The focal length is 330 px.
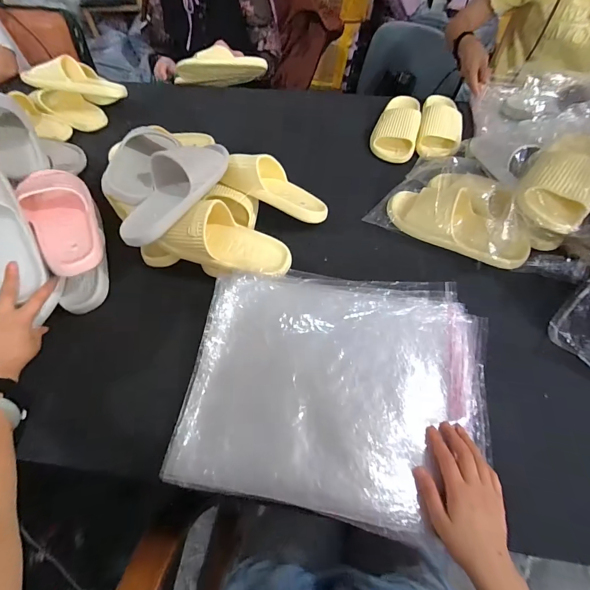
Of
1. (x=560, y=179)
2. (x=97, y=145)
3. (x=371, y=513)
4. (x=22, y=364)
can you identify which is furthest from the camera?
(x=97, y=145)

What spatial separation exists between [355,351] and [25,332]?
47.7cm

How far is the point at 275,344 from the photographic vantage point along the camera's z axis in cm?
49.9

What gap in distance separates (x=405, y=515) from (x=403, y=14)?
2633 mm

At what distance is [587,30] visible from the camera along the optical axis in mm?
849

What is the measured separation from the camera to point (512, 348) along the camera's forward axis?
578mm

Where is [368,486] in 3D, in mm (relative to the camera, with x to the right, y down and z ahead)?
(92, 239, 413)

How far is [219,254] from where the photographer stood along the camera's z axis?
22.87 inches

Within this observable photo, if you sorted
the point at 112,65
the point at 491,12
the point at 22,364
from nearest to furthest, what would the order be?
the point at 22,364 → the point at 491,12 → the point at 112,65

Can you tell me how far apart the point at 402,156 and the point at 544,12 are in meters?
0.582

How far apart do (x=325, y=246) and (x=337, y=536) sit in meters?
0.531

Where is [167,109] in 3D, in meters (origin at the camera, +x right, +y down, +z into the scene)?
(-0.351, -0.509, 0.909)

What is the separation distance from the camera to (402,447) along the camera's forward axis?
43.8 centimetres

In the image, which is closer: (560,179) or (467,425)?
(467,425)

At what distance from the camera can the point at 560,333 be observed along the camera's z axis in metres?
0.522

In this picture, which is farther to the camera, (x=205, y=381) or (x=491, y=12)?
(x=491, y=12)

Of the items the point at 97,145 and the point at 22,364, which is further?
the point at 97,145

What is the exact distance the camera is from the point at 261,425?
449 mm

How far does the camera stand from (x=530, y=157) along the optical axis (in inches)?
23.72

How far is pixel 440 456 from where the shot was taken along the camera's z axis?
42.6 cm

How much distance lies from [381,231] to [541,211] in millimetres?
255

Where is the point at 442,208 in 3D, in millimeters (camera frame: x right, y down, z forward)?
(271, -159, 606)

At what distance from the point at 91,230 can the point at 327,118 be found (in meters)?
0.693
